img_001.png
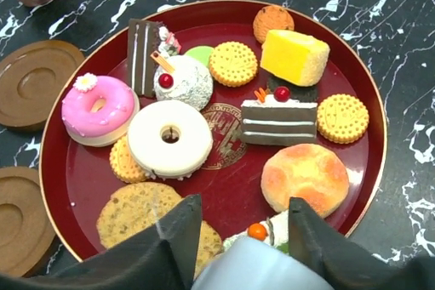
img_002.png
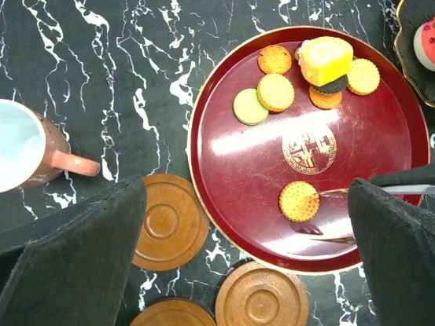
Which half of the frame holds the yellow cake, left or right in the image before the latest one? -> right
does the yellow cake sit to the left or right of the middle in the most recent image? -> right
